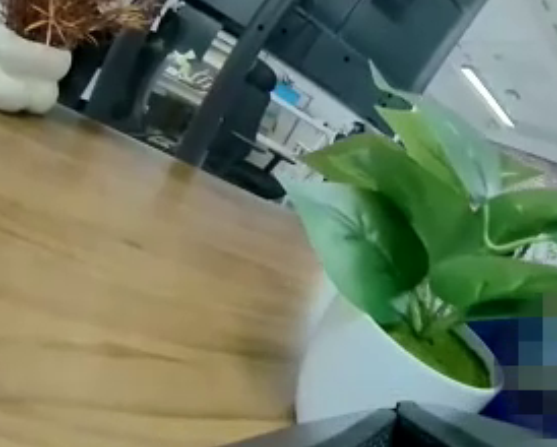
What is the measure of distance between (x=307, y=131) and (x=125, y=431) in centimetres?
342.1

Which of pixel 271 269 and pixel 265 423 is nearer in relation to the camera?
pixel 265 423

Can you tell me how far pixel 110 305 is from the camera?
0.174 meters

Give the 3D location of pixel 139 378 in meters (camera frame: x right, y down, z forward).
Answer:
(-0.070, 0.070, 0.139)

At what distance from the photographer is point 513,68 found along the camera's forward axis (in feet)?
8.123

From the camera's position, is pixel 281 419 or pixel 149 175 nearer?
pixel 281 419

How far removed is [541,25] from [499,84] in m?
1.374

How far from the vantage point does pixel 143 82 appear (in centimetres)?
147.5

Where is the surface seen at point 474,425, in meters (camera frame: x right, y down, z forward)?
(0.055, 0.062, 0.067)

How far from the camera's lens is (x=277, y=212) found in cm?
51.1

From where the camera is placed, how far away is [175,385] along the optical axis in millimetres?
145

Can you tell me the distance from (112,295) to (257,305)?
10.4cm

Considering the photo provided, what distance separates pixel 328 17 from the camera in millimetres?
667

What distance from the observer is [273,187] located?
6.906 ft

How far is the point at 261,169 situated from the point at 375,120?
5.050ft

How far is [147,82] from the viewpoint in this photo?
1.490m

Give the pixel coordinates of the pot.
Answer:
(354,366)

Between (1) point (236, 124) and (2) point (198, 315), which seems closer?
(2) point (198, 315)
